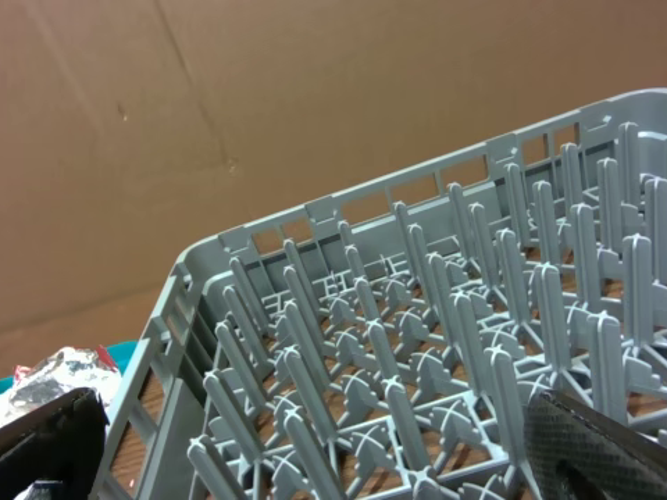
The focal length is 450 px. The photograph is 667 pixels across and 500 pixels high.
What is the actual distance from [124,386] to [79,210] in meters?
0.425

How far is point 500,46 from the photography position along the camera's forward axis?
0.534 m

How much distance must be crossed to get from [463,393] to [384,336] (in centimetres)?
6.2

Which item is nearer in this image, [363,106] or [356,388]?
[356,388]

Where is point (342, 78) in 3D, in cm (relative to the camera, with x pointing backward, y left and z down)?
(-54.3, -1.0, -20.7)

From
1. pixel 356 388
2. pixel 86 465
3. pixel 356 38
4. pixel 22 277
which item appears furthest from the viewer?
pixel 22 277

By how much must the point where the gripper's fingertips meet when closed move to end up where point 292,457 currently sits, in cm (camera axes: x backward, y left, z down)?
(-18.0, 2.1, 9.3)

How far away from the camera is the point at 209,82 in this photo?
542 millimetres

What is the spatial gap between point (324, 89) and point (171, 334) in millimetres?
347

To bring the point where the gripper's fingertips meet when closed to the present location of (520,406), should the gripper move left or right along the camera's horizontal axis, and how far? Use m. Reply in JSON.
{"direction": "right", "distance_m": 0.101}

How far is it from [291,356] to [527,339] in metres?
0.182

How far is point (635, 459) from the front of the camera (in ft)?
0.220

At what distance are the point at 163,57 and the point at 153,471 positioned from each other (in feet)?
1.510

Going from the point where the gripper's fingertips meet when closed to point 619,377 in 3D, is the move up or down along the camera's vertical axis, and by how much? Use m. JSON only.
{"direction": "down", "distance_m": 0.028}

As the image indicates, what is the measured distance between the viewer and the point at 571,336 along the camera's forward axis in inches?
11.96

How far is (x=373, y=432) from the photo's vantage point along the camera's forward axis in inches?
11.14

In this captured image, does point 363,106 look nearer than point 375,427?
No

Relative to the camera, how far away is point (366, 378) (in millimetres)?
332

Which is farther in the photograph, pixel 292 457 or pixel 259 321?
pixel 259 321

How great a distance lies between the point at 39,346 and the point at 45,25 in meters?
0.482

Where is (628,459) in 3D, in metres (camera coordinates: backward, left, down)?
(-0.068, -0.043, 0.031)

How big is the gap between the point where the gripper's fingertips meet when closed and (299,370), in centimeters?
17.8

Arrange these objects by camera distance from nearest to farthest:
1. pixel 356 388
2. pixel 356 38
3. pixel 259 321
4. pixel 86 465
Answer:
pixel 86 465 < pixel 356 388 < pixel 259 321 < pixel 356 38

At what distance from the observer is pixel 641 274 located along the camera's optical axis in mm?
262

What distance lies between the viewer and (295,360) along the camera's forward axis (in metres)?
0.265

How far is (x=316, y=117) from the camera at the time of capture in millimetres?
562

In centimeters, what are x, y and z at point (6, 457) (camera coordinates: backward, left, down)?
(-6.4, 4.9, 3.1)
